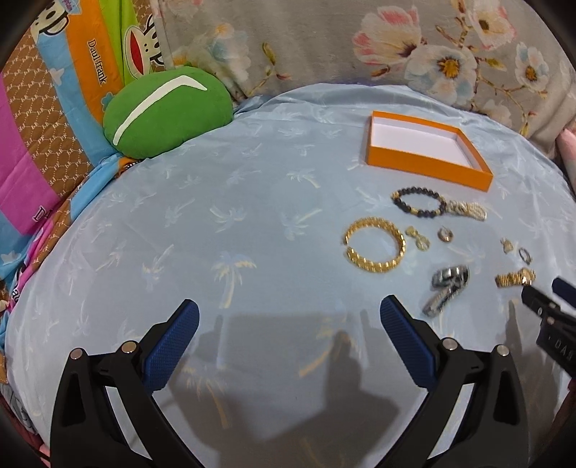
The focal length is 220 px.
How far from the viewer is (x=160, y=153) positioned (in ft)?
1.447

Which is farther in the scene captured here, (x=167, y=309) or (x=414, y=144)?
(x=414, y=144)

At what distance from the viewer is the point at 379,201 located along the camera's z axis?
237 millimetres

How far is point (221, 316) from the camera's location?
0.158 meters

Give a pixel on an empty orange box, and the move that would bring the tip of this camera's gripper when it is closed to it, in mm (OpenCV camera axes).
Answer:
(427, 147), offset (263, -197, 203)

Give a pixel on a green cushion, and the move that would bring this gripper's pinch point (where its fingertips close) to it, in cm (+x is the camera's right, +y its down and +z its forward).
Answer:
(165,111), offset (-29.3, -32.8, 28.2)

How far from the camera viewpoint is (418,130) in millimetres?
384

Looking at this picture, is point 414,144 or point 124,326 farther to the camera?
point 414,144

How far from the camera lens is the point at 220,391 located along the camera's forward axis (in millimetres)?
116

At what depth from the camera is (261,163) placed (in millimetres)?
327

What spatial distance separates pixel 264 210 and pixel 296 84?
0.459 meters

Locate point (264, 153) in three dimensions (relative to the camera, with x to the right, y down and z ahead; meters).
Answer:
(-0.039, -0.136, 0.355)

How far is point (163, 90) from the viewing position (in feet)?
1.337

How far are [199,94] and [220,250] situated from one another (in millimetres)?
476

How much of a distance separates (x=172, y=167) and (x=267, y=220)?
26.9 cm

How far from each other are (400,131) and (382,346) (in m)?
0.422

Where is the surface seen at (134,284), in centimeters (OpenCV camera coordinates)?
(-15.8, 5.3, 18.4)

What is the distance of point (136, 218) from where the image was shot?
26.7cm

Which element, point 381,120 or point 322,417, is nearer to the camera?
point 322,417
